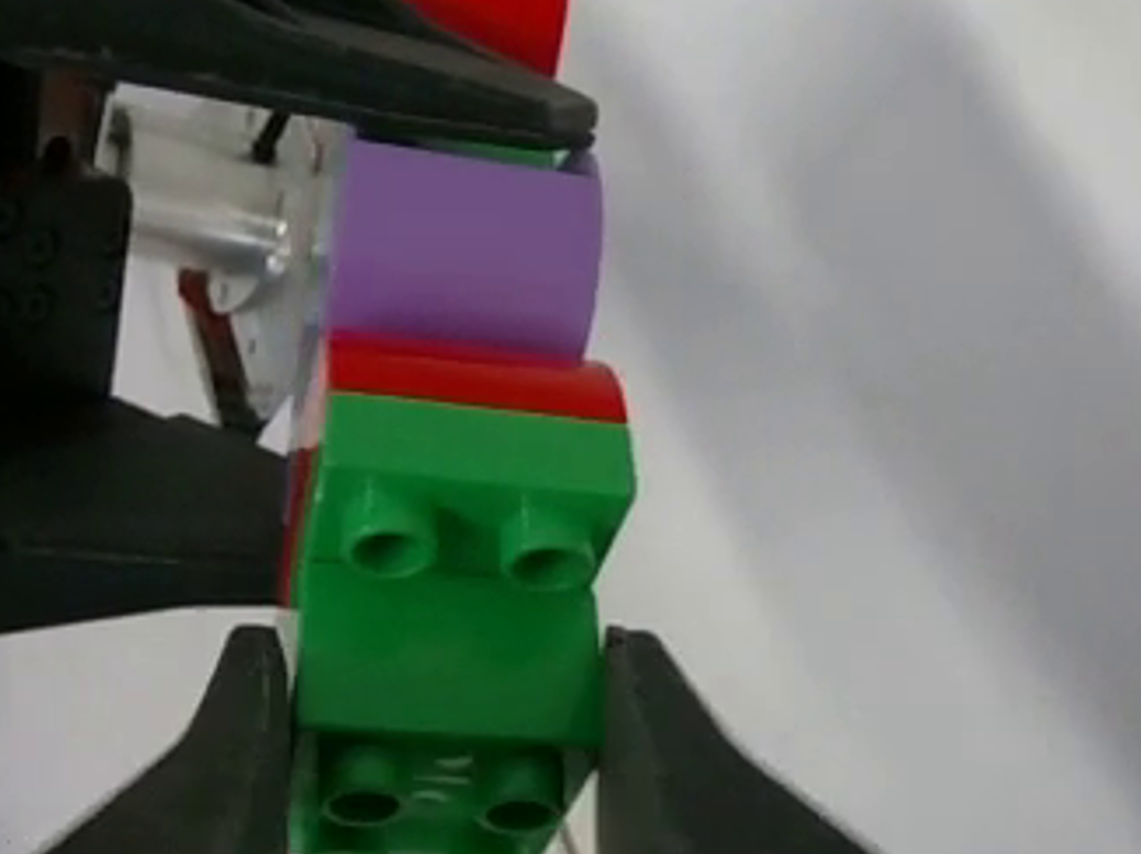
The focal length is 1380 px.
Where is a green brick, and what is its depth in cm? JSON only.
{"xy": [453, 488], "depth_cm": 13.5}
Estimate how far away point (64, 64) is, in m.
0.160
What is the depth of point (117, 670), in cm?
73.5
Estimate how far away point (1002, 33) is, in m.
0.337
